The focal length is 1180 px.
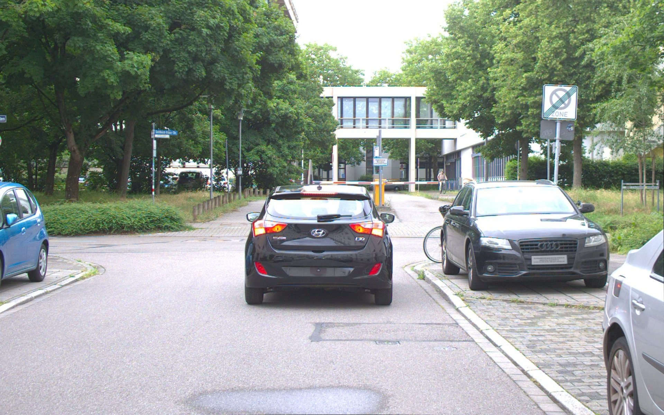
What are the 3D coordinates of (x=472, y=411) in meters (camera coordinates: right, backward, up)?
(0.95, -7.84, -1.37)

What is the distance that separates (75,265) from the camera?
21.7m

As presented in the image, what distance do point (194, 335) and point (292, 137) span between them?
186 ft

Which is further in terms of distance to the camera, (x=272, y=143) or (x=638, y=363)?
(x=272, y=143)

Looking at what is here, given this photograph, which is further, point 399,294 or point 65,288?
point 65,288

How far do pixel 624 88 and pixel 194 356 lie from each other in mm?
35615

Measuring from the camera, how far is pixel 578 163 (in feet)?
206

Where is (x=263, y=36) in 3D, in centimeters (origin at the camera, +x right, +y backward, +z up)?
(-247, -4423, 617)

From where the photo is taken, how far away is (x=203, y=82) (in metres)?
45.0

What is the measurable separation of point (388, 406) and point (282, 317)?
16.7 feet

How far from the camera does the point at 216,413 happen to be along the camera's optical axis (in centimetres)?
779

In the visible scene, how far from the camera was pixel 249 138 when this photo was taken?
66.5 m

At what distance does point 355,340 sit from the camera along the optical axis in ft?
37.0

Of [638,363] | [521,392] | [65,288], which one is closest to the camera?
[638,363]

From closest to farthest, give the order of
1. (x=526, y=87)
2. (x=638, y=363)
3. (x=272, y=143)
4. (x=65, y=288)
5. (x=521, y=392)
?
(x=638, y=363) → (x=521, y=392) → (x=65, y=288) → (x=526, y=87) → (x=272, y=143)

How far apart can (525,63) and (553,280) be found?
38.9 meters

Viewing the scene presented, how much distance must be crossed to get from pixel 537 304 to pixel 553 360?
4.20 metres

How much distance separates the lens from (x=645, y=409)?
6.31 metres

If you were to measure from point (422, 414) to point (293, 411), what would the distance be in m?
0.86

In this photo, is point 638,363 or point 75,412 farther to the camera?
point 75,412

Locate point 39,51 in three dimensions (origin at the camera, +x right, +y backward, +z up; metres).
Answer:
(-9.50, -38.87, 4.94)

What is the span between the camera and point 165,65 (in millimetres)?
38893

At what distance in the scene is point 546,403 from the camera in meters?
8.22
